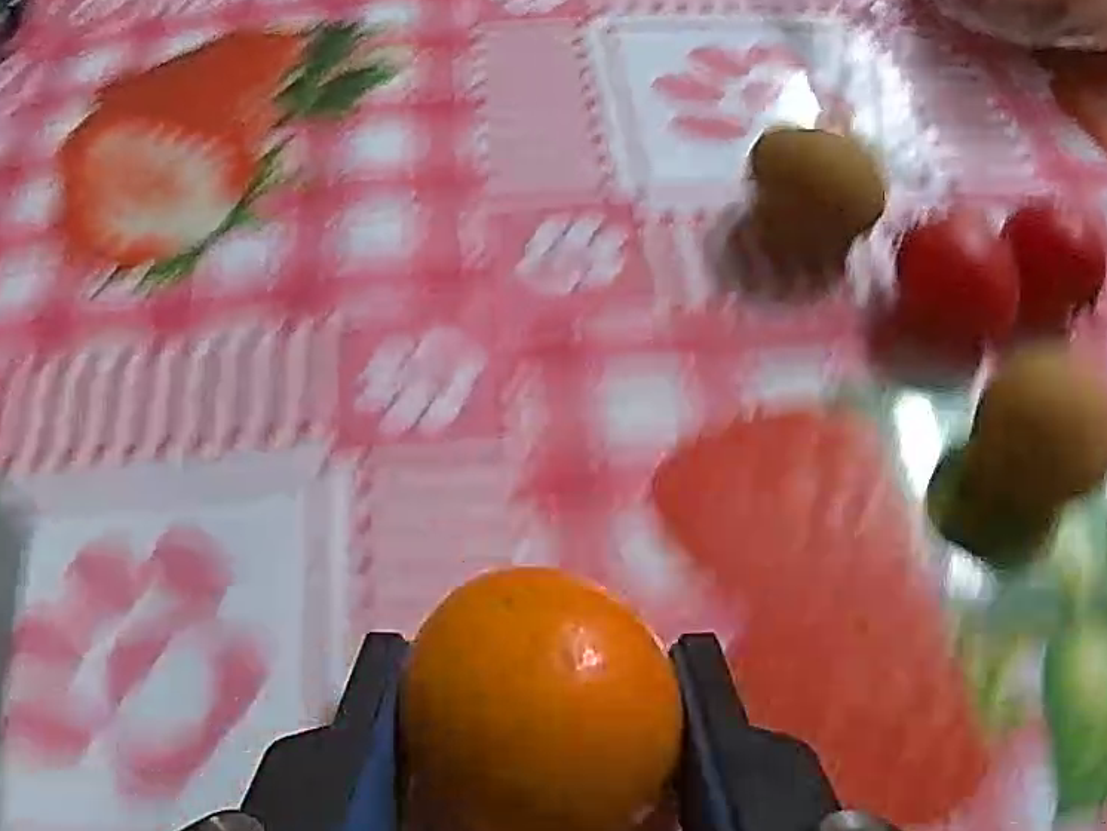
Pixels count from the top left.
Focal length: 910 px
larger camera distance the orange seen at x=539, y=692 or the red tomato seen at x=1058, y=250 = the red tomato
the orange seen at x=539, y=692 width, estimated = 0.034 meters
distance between the red tomato seen at x=1058, y=250 and the orange seen at x=539, y=692 = 0.130 meters
